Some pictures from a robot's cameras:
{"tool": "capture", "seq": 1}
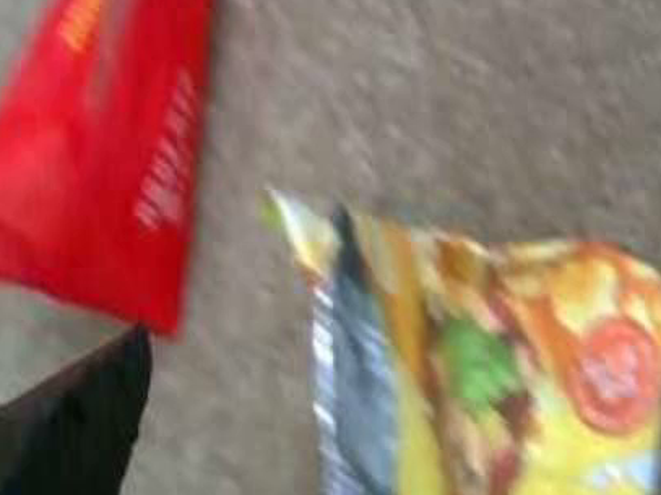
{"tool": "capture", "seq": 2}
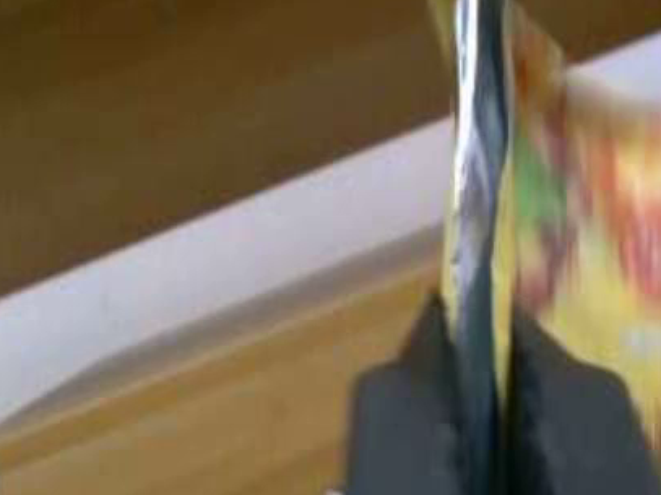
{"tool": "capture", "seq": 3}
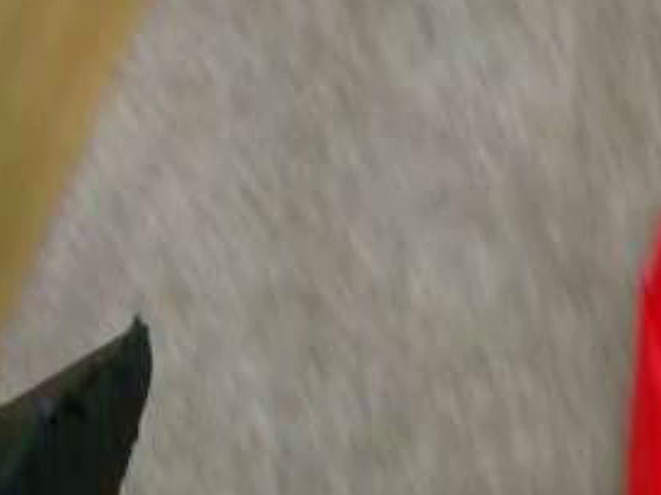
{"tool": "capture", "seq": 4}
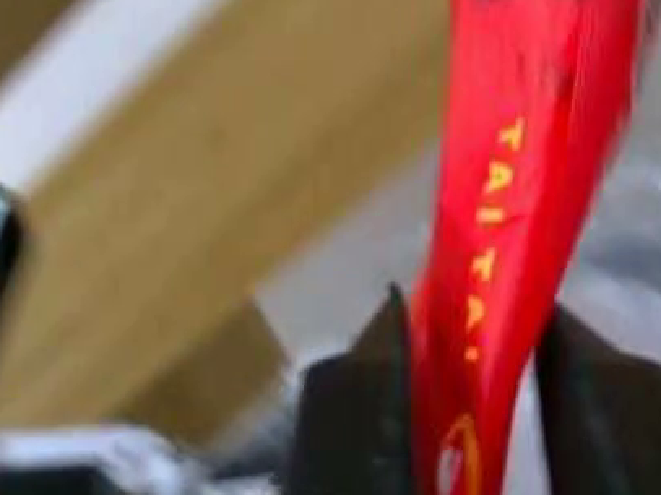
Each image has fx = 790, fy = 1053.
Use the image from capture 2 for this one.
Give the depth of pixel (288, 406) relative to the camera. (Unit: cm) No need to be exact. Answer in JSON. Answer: {"result_cm": 51}
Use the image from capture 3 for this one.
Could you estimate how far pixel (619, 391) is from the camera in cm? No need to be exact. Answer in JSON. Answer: {"result_cm": 21}
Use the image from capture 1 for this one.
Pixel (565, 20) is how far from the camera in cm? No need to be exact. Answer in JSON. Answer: {"result_cm": 19}
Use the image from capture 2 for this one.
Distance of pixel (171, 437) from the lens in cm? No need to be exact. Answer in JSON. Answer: {"result_cm": 51}
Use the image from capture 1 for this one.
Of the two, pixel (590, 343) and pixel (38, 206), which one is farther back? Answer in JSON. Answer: {"result": "pixel (38, 206)"}
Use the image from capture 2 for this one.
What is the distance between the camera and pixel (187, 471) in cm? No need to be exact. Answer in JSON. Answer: {"result_cm": 51}
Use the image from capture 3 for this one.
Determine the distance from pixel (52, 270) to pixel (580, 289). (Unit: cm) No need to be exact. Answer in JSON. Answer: {"result_cm": 26}
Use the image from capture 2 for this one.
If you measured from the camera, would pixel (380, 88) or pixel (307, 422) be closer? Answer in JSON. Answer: {"result": "pixel (307, 422)"}
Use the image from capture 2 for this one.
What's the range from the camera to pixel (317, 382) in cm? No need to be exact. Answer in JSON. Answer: {"result_cm": 51}
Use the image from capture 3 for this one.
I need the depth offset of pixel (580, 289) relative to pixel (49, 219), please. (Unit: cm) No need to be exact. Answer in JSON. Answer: {"result_cm": -18}
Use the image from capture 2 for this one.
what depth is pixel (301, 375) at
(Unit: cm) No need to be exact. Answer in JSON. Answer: {"result_cm": 51}
